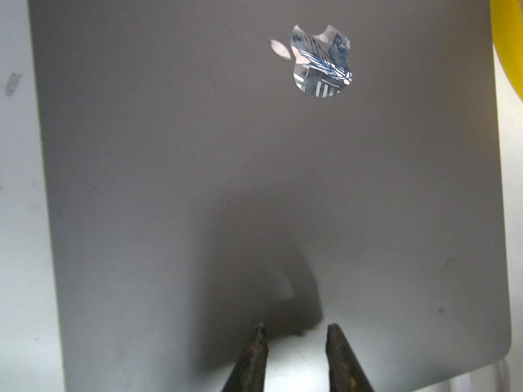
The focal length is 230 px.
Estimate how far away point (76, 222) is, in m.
0.083
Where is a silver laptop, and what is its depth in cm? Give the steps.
Pixel: (271, 143)
Edge pixels: (50, 215), (501, 187)
Apparent span = sqrt((501 - 50)^2 + (215 - 187)^2) = 452 px
True span: about 21.0 cm
Distance from the camera = focal length * true span / apparent span = 230 * 21.0 / 452 = 10.7 cm
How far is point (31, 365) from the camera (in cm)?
8.9
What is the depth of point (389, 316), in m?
0.115
